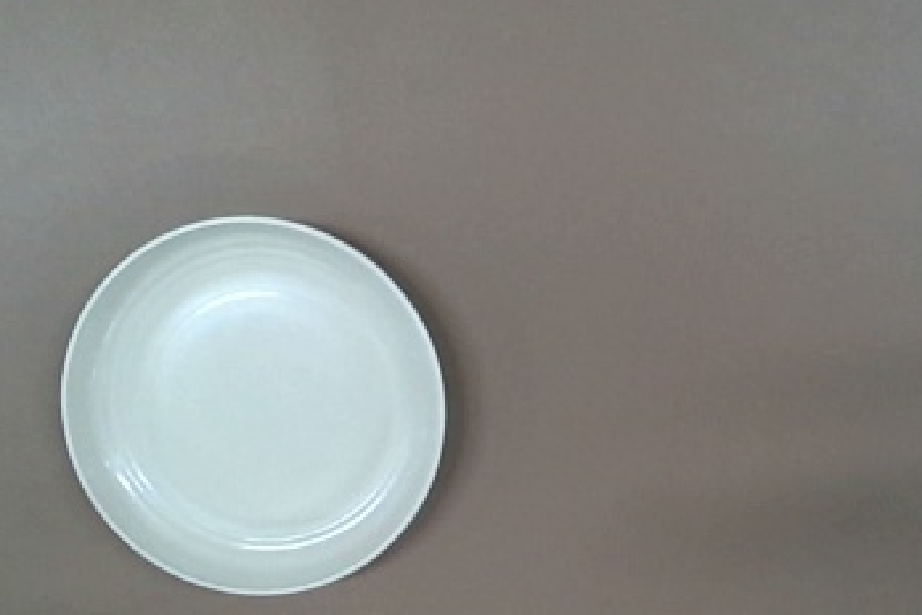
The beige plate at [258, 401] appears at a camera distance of 54.4 cm.
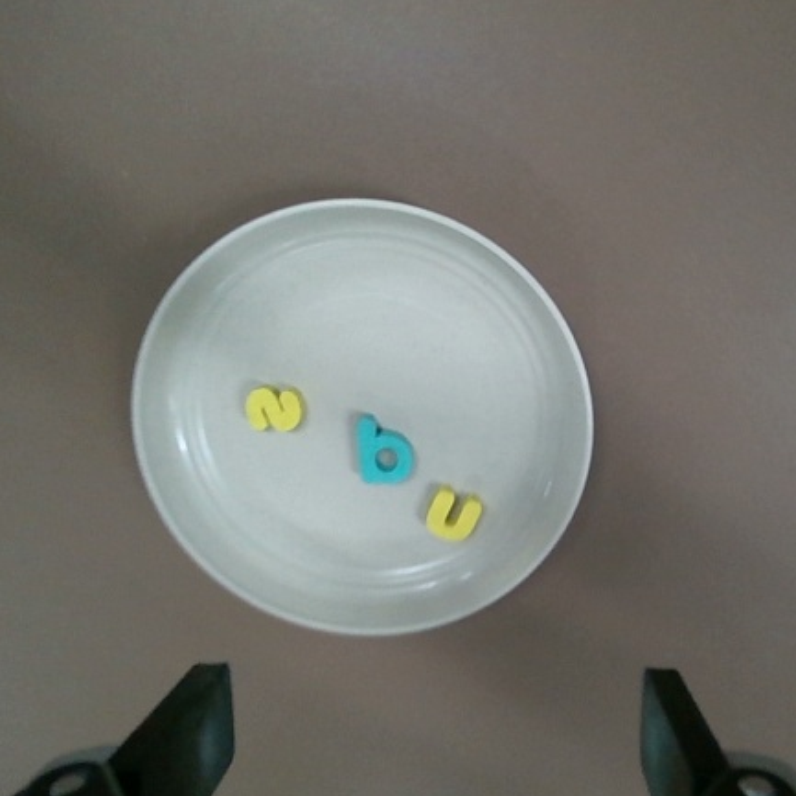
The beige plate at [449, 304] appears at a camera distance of 31.0 cm.
